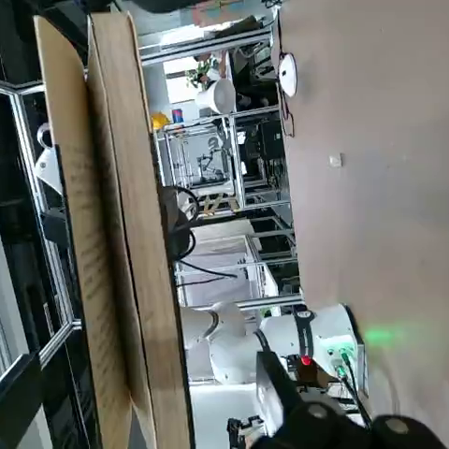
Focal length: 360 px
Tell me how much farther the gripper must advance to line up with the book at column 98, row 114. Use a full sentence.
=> The axial distance from the jaws to the book is 2.6 in.
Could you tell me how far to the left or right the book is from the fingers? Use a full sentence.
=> The side-to-side move that centers the gripper on the book is 1.3 in left.
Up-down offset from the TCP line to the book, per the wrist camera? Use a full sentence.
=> Viewed through the wrist-mounted camera, the book is displaced vertically from the gripper's boresight by 4.4 in up.
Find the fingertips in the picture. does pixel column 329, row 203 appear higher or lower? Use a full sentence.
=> Pixel column 329, row 203 is higher in the picture.
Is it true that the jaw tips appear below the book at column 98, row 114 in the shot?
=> Yes.
